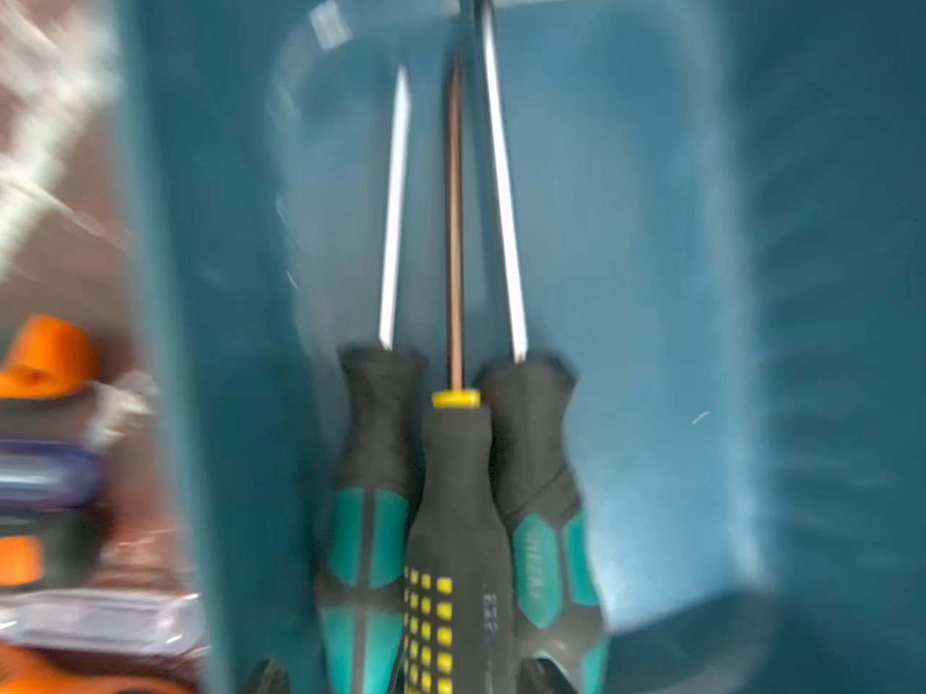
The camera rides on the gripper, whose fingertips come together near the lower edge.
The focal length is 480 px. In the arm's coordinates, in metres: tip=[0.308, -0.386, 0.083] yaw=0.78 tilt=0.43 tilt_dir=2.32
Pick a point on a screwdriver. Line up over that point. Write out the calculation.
Screwdriver: pixel (358, 583)
Spot straight below the gripper: (401, 608)
Gap right in the picture ≈ -0.011 m
Gap up in the picture ≈ 0.004 m
Picture right, in the arm's axes = (cos(yaw), sin(yaw)) = (cos(0.78), sin(0.78)) = (0.711, 0.703)
Picture up, in the arm's axes = (-sin(yaw), cos(yaw)) = (-0.703, 0.711)
Move = gap right * picture right + gap up * picture up = -0.011 * (0.711, 0.703) + 0.004 * (-0.703, 0.711) = (-0.011, -0.005) m
New position = tip + move = (0.308, -0.386) + (-0.011, -0.005) = (0.297, -0.391) m
Distance to move = sqrt((-0.011)^2 + (-0.005)^2) = 0.012 m
Lined up before moving (within 0.02 m)? 0.012 < 0.02, so yes
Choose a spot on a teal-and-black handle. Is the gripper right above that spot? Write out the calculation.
Teal-and-black handle: pixel (526, 392)
Spot straight below the gripper: (401, 608)
Gap right in the picture ≈ 0.034 m
Gap up in the picture ≈ 0.053 m
Picture right, in the arm's axes = (cos(yaw), sin(yaw)) = (cos(0.78), sin(0.78)) = (0.711, 0.703)
Picture up, in the arm's axes = (-sin(yaw), cos(yaw)) = (-0.703, 0.711)
Move = gap right * picture right + gap up * picture up = 0.034 * (0.711, 0.703) + 0.053 * (-0.703, 0.711) = (-0.013, 0.062) m
New position = tip + move = (0.308, -0.386) + (-0.013, 0.062) = (0.295, -0.324) m
Distance to move = sqrt((-0.013)^2 + 0.062^2) = 0.063 m
Lined up (within 0.02 m)? 0.063 >= 0.02, so no
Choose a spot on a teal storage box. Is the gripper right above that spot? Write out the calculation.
Teal storage box: pixel (774, 191)
Spot straight below the gripper: (401, 608)
Gap right in the picture ≈ 0.105 m
Gap up in the picture ≈ 0.105 m
Picture right, in the arm's axes = (cos(yaw), sin(yaw)) = (cos(0.78), sin(0.78)) = (0.711, 0.703)
Picture up, in the arm's axes = (-sin(yaw), cos(yaw)) = (-0.703, 0.711)
Move = gap right * picture right + gap up * picture up = 0.105 * (0.711, 0.703) + 0.105 * (-0.703, 0.711) = (0.001, 0.148) m
New position = tip + move = (0.308, -0.386) + (0.001, 0.148) = (0.309, -0.238) m
Distance to move = sqrt(0.001^2 + 0.148^2) = 0.148 m
Lined up (within 0.02 m)? 0.148 >= 0.02, so no
